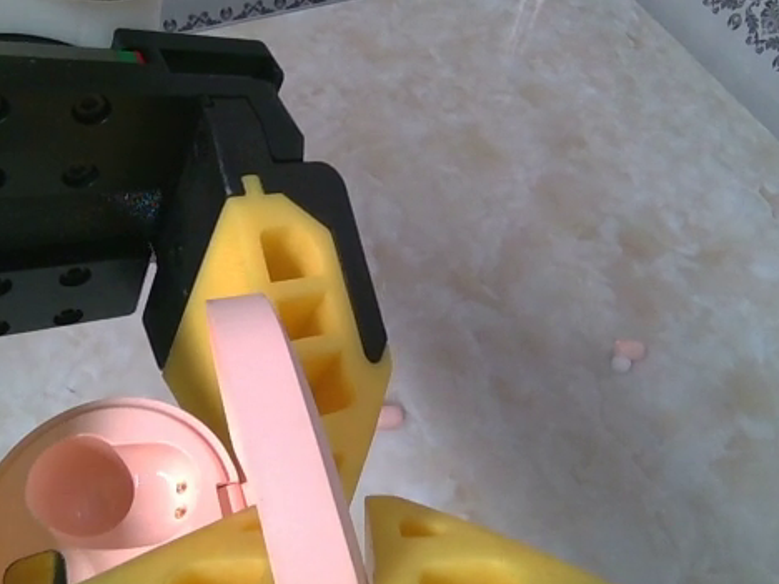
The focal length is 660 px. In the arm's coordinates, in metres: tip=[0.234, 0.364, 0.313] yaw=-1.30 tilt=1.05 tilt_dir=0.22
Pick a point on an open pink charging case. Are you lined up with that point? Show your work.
Open pink charging case: at (94, 488)
Where the gripper would land if it went straight down: (347, 527)
Gap right in the image: about -0.038 m
Gap up in the image: about 0.008 m
Image right, in the arm's axes = (cos(yaw), sin(yaw)) = (cos(-1.30), sin(-1.30)) = (0.267, -0.964)
Image up, in the arm's axes = (-sin(yaw), cos(yaw)) = (0.964, 0.267)
Move = gap right * image right + gap up * image up = -0.038 * (0.267, -0.964) + 0.008 * (0.964, 0.267) = (-0.002, 0.039) m
Target = tip + move = (0.234, 0.364) + (-0.002, 0.039) = (0.232, 0.403) m
Distance to move = sqrt((-0.002)^2 + 0.039^2) = 0.039 m
Lined up (within 0.02 m)? 0.039 >= 0.02, so no
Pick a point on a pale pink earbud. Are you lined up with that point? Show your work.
Pale pink earbud: at (626, 355)
Where the gripper would land if it went straight down: (347, 527)
Gap right in the image: about 0.220 m
Gap up in the image: about 0.187 m
Image right, in the arm's axes = (cos(yaw), sin(yaw)) = (cos(-1.30), sin(-1.30)) = (0.267, -0.964)
Image up, in the arm's axes = (-sin(yaw), cos(yaw)) = (0.964, 0.267)
Move = gap right * image right + gap up * image up = 0.220 * (0.267, -0.964) + 0.187 * (0.964, 0.267) = (0.239, -0.162) m
Target = tip + move = (0.234, 0.364) + (0.239, -0.162) = (0.473, 0.202) m
Distance to move = sqrt(0.239^2 + (-0.162)^2) = 0.289 m
Lined up (within 0.02 m)? 0.289 >= 0.02, so no
